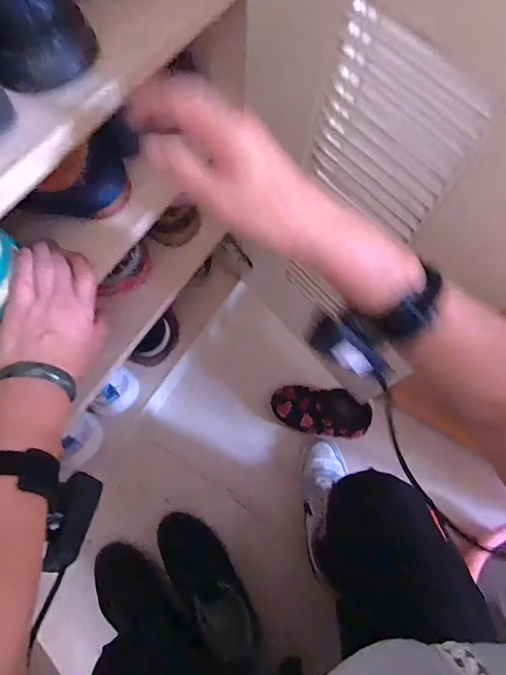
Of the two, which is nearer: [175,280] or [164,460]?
[175,280]

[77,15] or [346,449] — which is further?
[346,449]

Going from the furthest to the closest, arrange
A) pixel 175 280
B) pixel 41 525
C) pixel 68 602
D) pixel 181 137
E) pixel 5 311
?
pixel 68 602, pixel 175 280, pixel 5 311, pixel 41 525, pixel 181 137

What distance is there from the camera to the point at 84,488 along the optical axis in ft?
1.123

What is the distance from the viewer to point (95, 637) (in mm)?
704

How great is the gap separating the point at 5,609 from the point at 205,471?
0.623 m

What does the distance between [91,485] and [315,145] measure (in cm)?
39.9

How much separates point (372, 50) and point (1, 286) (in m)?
0.367

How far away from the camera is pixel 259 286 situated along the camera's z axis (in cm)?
87.4

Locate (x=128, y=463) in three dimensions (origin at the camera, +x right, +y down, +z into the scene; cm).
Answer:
(-24.8, 24.9, 81.8)

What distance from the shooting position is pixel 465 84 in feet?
0.945

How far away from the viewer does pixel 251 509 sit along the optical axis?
2.685 feet

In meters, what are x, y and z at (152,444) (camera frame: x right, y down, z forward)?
(-0.205, 0.218, 0.836)

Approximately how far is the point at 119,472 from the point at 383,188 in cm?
69.7

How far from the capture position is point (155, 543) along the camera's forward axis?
776mm

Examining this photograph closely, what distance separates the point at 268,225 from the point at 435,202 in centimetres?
19.6

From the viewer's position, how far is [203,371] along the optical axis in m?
0.883

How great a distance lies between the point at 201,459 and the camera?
2.766 feet

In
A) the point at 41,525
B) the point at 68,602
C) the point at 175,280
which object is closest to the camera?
the point at 41,525

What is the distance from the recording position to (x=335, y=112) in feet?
1.300

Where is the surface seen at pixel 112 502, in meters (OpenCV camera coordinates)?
(-0.272, 0.318, 0.794)

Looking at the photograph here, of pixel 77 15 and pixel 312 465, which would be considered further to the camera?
pixel 312 465

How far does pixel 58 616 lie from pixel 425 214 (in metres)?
0.833
